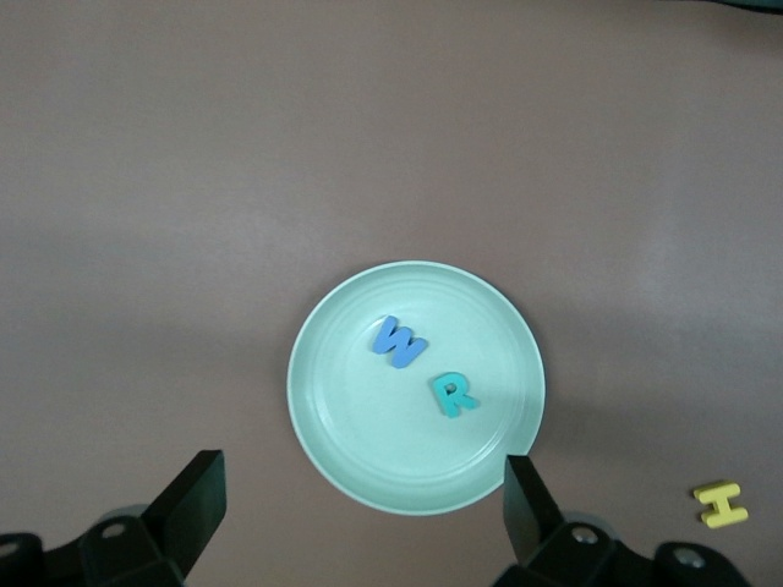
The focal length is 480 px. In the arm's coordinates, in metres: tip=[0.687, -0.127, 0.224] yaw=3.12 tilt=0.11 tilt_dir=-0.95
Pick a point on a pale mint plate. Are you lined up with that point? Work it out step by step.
Pale mint plate: pixel (373, 428)
Going straight down, the gripper lands at: (401, 373)
Offset right in the image ≈ -0.023 m
Offset up in the image ≈ -0.046 m
Image right, in the arm's axes = (cos(yaw), sin(yaw)) = (cos(3.12), sin(3.12)) = (-1.000, 0.022)
Image up, in the arm's axes = (-sin(yaw), cos(yaw)) = (-0.022, -1.000)
Move = offset right × image right + offset up × image up = -0.023 × (-1.000, 0.022) + (-0.046) × (-0.022, -1.000) = (0.024, 0.045) m
New position = tip + move = (0.687, -0.127) + (0.024, 0.045) = (0.711, -0.082) m
Distance to move = √(0.024² + 0.045²) = 0.051 m
Lined up (within 0.02 m)? 0.051 ≥ 0.02, so no
